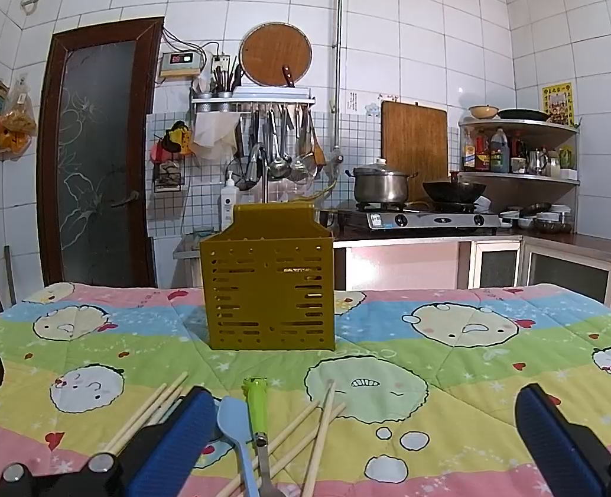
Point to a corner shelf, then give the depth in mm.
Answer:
(517,152), 1860 mm

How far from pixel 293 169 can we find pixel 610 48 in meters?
1.957

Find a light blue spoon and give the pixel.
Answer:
(247, 477)

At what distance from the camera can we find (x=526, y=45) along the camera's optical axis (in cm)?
191.9

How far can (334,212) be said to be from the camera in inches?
69.10

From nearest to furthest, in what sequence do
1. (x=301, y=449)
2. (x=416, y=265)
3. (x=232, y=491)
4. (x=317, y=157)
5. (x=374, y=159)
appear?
(x=232, y=491) → (x=301, y=449) → (x=416, y=265) → (x=317, y=157) → (x=374, y=159)

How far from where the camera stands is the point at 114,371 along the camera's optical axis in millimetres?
350

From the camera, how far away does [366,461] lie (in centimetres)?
21.7

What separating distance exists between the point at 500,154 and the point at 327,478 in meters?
2.146

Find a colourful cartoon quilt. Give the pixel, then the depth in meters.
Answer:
[479,483], 0.175 meters

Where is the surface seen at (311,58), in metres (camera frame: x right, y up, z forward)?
(0.000, 0.997, 1.732)

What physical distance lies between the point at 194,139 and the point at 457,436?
5.051ft

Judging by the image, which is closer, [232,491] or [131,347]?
[232,491]

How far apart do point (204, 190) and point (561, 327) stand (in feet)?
5.305

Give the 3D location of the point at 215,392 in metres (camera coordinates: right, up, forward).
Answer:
(-0.088, -0.132, 0.316)

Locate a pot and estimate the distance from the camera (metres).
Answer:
[382, 184], 1.518 metres

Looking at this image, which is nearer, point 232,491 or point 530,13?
point 232,491

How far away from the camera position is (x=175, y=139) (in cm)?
144.7

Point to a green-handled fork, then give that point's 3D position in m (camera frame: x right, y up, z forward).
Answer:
(265,448), at (-0.033, -0.140, 0.231)

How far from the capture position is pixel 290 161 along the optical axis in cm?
171.8

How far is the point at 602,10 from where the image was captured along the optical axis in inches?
49.50

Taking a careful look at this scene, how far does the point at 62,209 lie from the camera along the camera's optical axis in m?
1.558

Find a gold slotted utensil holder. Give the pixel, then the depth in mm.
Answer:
[270,286], 406 mm
